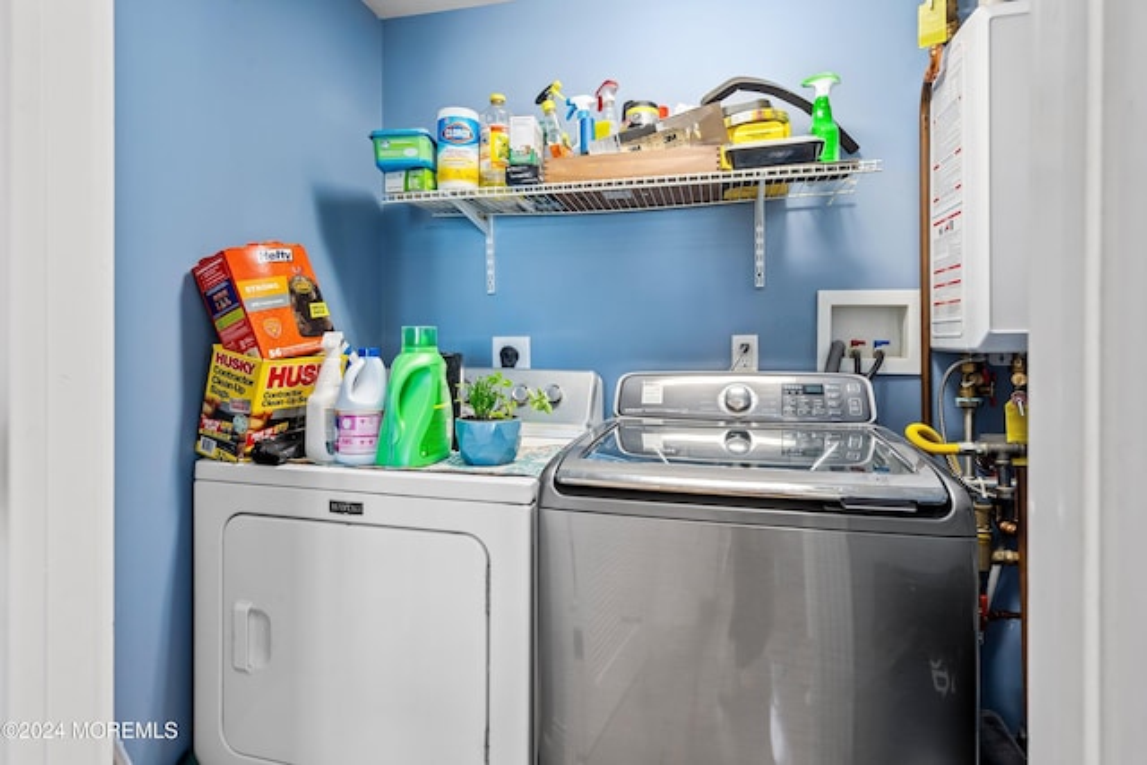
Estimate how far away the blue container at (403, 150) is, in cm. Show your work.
Endpoints: (372, 149), (436, 146)
True span ≈ 20.0 cm
Apparent span = √((436 - 372)² + (149 - 146)²) = 64 px
Focal length ≈ 570 px
Depth = focal length × true span / apparent span = 570 × 20.0 / 64 = 178.1 cm
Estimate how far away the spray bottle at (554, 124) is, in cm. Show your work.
Endpoints: (546, 100), (560, 157)
True span ≈ 19.1 cm
Apparent span = √((560 - 546)² + (157 - 100)²) = 59 px
Depth = focal length × true span / apparent span = 570 × 19.1 / 59 = 184.5 cm
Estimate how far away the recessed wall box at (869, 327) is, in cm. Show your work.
Endpoints: (816, 332), (921, 332)
True span ≈ 34.0 cm
Apparent span = 921 - 816 = 105 px
Depth = focal length × true span / apparent span = 570 × 34.0 / 105 = 184.6 cm
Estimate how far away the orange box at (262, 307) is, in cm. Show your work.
Endpoints: (202, 300), (325, 300)
True span ≈ 30.6 cm
Apparent span = 325 - 202 = 123 px
Depth = focal length × true span / apparent span = 570 × 30.6 / 123 = 141.8 cm
